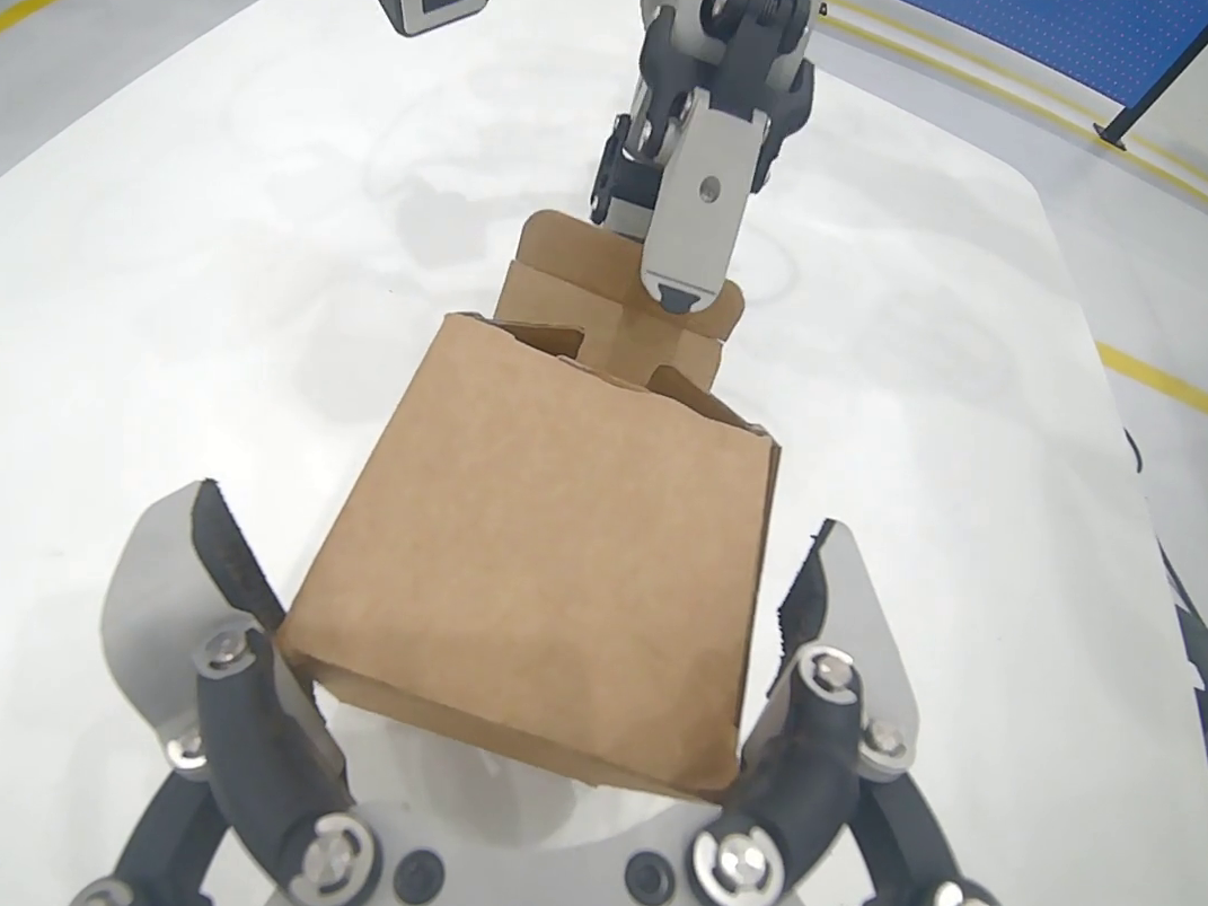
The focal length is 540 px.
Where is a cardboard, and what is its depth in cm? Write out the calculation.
Location: (536, 573)
Edges: (358, 480), (752, 614)
Size in the image = sqrt((752 - 358)^2 + (614 - 480)^2) = 416 px
Real size ≈ 7.8 cm
Depth = focal length * real size / size in the image = 540 * 7.8 / 416 = 10.1 cm
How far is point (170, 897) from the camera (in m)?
0.07
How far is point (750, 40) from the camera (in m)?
0.12
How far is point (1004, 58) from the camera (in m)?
2.10
